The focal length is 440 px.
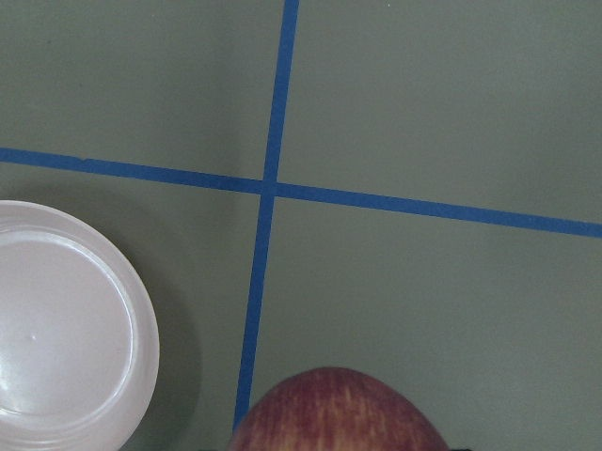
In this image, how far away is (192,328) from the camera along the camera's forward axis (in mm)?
323

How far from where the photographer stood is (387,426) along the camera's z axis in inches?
6.92

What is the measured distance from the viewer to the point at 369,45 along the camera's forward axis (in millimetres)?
308

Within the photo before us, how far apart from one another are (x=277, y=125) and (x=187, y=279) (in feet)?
0.426

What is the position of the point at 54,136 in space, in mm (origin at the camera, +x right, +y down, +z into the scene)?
(-177, -65, 312)

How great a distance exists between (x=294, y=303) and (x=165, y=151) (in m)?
0.145

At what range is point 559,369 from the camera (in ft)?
1.074

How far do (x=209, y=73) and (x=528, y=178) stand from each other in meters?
0.240

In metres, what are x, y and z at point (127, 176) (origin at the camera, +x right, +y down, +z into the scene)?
(-0.125, -0.037, 0.314)

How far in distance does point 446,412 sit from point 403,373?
45mm

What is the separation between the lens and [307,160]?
314 mm

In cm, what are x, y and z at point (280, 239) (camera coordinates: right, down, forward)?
(-1.5, 0.9, 31.8)

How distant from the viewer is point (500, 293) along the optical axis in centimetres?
32.2

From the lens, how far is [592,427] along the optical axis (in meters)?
0.332

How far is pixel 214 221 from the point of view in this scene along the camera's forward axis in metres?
0.317

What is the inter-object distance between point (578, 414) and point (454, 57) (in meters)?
0.284

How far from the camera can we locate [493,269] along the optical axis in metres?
0.321

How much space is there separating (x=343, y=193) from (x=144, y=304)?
0.522ft
